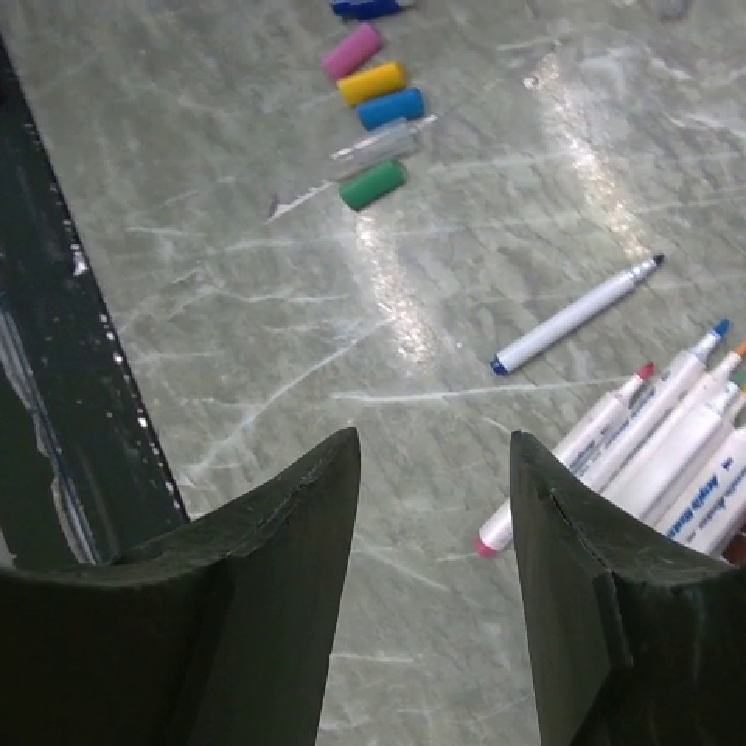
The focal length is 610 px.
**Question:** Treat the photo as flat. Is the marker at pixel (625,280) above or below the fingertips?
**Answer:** The marker at pixel (625,280) appears above the fingertips in the photo.

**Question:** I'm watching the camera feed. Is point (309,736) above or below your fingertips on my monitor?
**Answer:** Point (309,736) appears below the fingertips in the 2D image.

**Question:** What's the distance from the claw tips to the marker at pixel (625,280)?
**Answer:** The gap is 14.9 centimeters.

